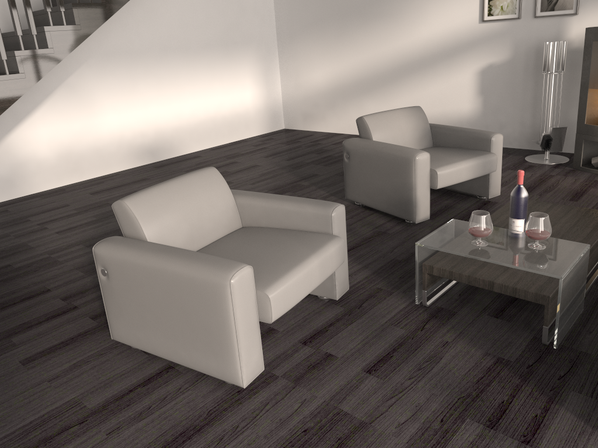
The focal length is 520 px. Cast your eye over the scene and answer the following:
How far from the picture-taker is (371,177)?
3950 mm

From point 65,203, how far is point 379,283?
3412mm

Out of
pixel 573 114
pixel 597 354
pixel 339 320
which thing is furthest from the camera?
pixel 573 114

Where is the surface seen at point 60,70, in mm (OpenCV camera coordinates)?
(-2490, -1391, 5402)

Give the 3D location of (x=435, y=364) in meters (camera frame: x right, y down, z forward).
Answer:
(0.58, 0.68, 2.19)

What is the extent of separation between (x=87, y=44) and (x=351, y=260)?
4062mm

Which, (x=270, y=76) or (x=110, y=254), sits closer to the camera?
(x=110, y=254)

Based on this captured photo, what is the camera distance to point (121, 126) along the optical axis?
6.00 metres

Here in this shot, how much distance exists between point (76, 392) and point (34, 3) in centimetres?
437

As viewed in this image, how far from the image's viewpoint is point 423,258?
2624 millimetres

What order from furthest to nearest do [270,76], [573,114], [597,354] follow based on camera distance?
[270,76], [573,114], [597,354]

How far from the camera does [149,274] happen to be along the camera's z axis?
2166 mm

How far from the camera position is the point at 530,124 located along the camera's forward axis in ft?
18.1

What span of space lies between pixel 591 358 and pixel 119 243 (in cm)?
208

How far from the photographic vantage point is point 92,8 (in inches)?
180

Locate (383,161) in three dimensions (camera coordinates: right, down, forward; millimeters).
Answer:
(619, -309, 3794)

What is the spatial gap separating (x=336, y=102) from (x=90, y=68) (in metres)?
3.20

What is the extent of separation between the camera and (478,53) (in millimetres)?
5675

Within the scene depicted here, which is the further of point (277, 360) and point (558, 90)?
point (558, 90)

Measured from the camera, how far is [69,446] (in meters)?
1.90

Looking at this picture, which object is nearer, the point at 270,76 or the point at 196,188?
the point at 196,188

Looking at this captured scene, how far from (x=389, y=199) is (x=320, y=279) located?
162cm

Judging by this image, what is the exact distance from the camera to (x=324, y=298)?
2792 millimetres
